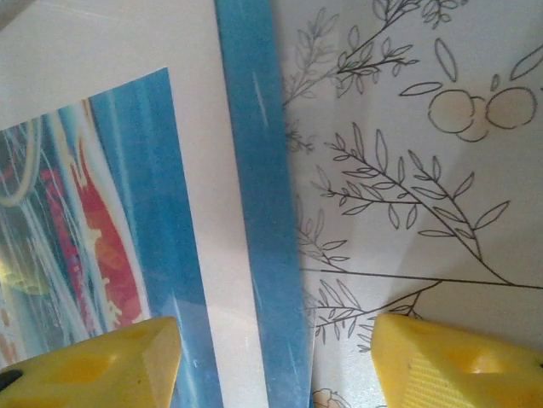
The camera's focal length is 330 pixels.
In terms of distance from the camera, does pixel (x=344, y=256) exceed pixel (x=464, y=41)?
yep
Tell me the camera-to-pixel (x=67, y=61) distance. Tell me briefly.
15.6 centimeters.
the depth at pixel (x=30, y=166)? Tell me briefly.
About 20.8 centimeters.
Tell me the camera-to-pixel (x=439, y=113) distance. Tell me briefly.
It's 7.2 centimeters away.
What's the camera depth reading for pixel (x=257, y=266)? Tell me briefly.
It's about 11.2 centimeters away.
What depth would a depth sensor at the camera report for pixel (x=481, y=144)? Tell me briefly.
Depth: 6.9 centimeters.
